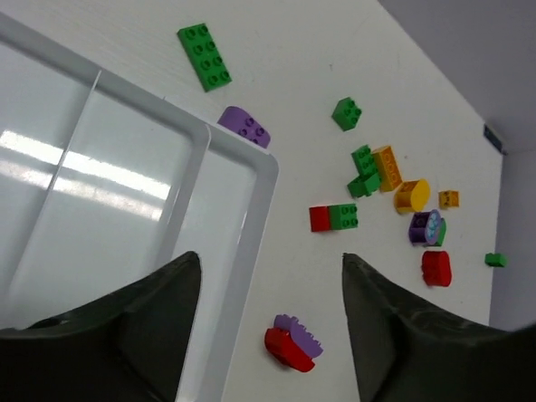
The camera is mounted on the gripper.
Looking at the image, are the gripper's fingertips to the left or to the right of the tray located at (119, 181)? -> right
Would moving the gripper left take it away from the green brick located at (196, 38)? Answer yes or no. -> no
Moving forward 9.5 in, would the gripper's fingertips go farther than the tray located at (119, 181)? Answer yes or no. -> yes
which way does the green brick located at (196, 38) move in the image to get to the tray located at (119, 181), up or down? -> down
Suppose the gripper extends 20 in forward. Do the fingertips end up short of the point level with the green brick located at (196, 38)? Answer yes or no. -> no
